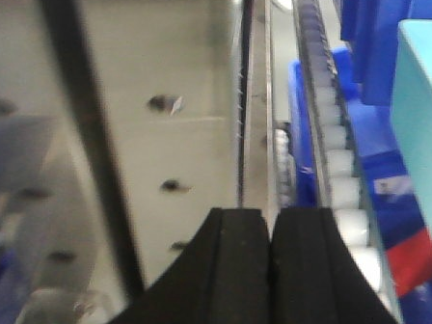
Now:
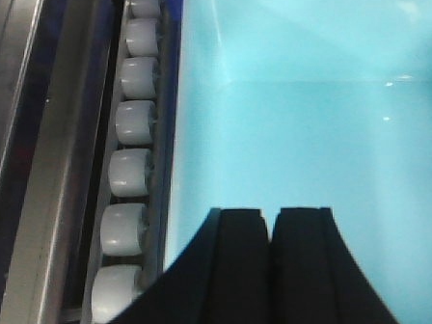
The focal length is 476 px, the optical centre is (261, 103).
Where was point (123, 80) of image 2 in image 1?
[319, 99]
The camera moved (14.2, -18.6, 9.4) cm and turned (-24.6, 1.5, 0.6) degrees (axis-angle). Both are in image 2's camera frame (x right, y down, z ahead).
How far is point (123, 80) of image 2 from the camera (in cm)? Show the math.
Same point in image 1: (319, 99)
Lens distortion: small
Without the rotation = (319, 99) rotated by (24.6, -1.5, -0.6) degrees = (310, -120)
Disparity in y = -120 - 80 = -200 px
Pixels from centre = -120 - 103 = -223 px
Depth = (focal length · move down - pixels from centre · move ahead) / disparity = (476 · (-18.6) - (-223) · 9.4) / (-200) = (-8853.6 - (-2096.2)) / (-200) = -6757.4 / (-200) = 33.8 cm
